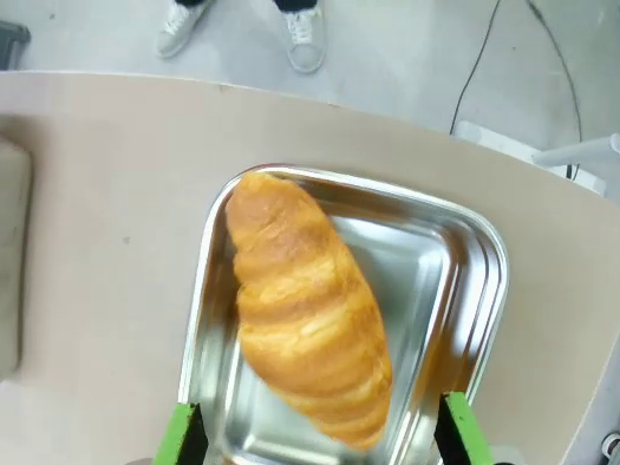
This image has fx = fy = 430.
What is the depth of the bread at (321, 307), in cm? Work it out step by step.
Physical size ≈ 5.2 cm
Edges: (240, 325), (372, 297)
Apparent size = sqrt((372 - 240)^2 + (325 - 297)^2) = 135 px
Distance = focal length * physical size / apparent size = 430 * 5.2 / 135 = 16.6 cm
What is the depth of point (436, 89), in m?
0.943
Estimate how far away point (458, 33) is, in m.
0.913
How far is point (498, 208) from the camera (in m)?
0.204
